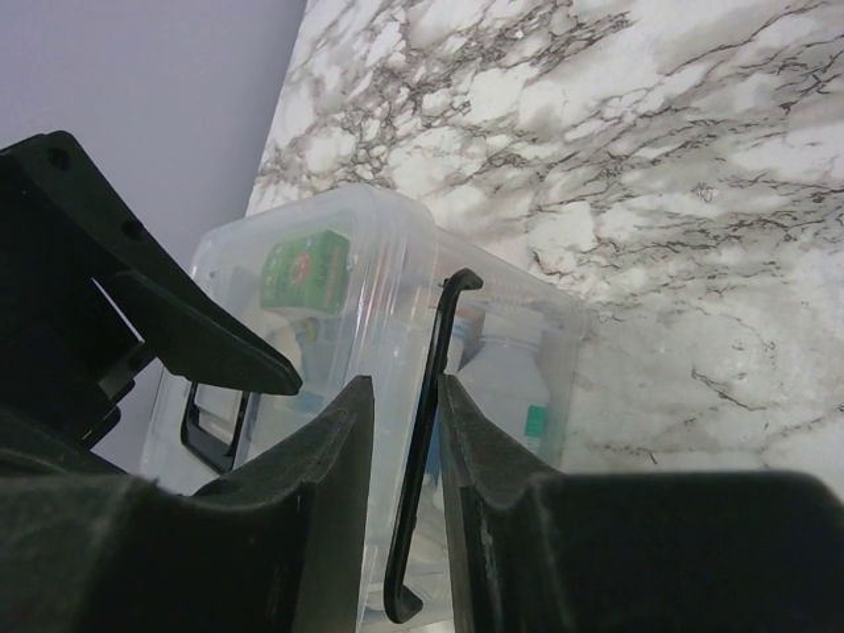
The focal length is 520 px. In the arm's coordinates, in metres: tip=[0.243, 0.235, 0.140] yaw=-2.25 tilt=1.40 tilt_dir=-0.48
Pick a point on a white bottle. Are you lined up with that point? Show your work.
White bottle: at (511, 383)
Spot straight below the gripper: (630, 443)
Gap right in the picture: about -0.052 m
Gap up in the picture: about 0.037 m
Picture right, in the arm's axes = (cos(yaw), sin(yaw)) = (cos(-2.25), sin(-2.25)) = (-0.628, -0.778)
Picture up, in the arm's axes = (-sin(yaw), cos(yaw)) = (0.778, -0.628)
Move = gap right * picture right + gap up * picture up = -0.052 * (-0.628, -0.778) + 0.037 * (0.778, -0.628) = (0.061, 0.017) m
New position = tip + move = (0.243, 0.235) + (0.061, 0.017) = (0.304, 0.252) m
Length of the move = sqrt(0.061^2 + 0.017^2) = 0.063 m
Lined up (within 0.02 m)? 0.063 >= 0.02, so no
